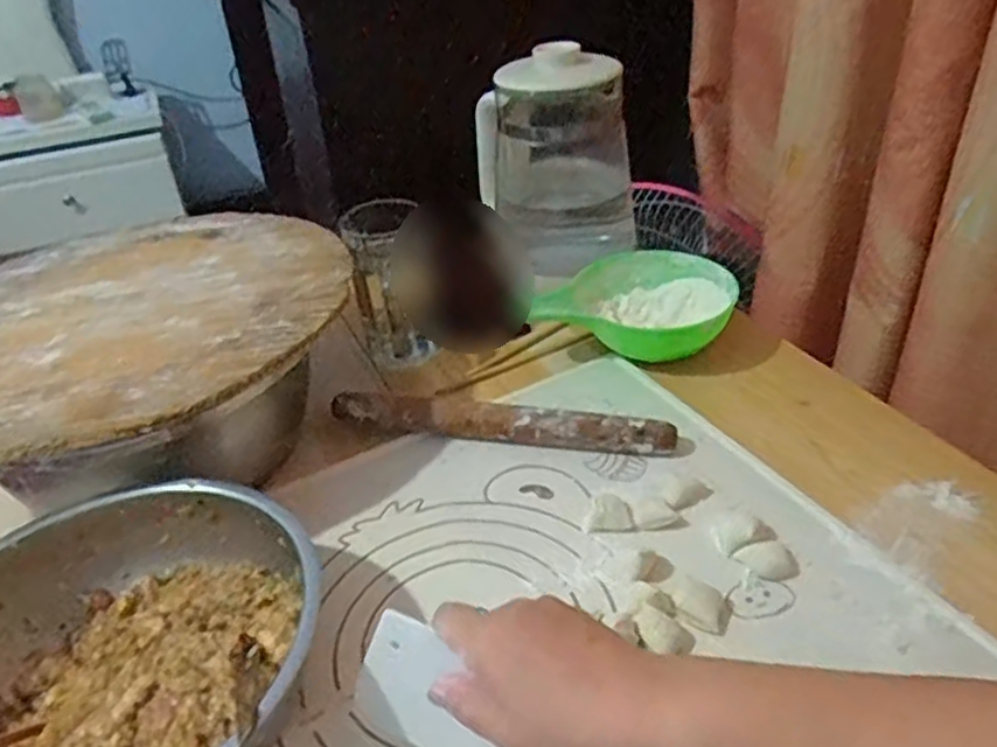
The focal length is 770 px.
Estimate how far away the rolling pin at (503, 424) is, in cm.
63.4
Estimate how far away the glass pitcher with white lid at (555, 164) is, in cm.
81.0
